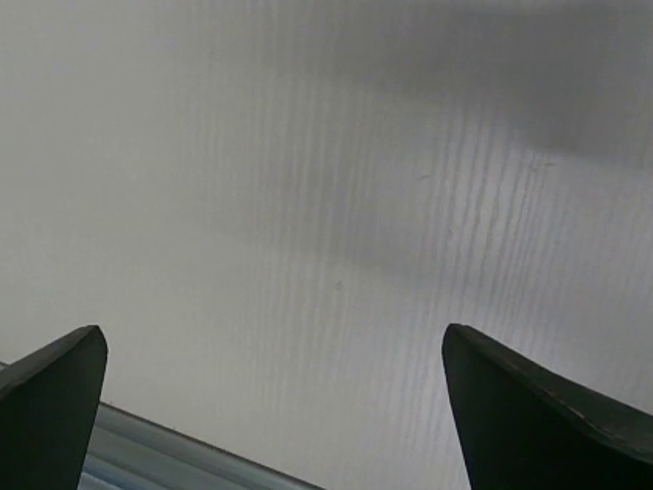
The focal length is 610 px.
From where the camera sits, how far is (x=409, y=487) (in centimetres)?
28.6

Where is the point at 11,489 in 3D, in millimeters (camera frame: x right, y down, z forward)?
(-52, 40, 94)

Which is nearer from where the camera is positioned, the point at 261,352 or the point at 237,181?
the point at 237,181

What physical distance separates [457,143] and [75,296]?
22.0cm

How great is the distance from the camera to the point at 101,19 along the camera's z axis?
0.244 metres

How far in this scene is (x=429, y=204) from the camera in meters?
0.225

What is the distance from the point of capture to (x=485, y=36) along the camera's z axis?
19.7 centimetres

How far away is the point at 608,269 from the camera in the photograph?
0.696 ft

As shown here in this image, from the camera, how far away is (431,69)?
0.206 m

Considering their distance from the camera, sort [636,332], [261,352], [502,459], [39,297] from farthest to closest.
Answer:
[39,297]
[261,352]
[636,332]
[502,459]

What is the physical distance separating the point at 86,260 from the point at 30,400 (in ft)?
0.713

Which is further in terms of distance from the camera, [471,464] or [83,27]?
[83,27]

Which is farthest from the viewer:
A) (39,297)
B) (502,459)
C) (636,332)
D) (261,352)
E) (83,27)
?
(39,297)

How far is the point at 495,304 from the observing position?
232mm

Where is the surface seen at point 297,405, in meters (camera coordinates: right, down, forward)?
(-0.014, 0.078, 0.292)

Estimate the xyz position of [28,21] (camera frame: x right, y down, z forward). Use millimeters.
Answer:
(-130, -98, 257)

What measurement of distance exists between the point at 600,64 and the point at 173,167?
0.544ft

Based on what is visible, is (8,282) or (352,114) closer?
(352,114)

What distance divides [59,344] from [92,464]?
0.299m

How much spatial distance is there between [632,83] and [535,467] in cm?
13.3

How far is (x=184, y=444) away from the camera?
337 millimetres

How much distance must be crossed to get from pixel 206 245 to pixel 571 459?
0.206 metres

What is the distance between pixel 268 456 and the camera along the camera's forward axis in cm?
31.5
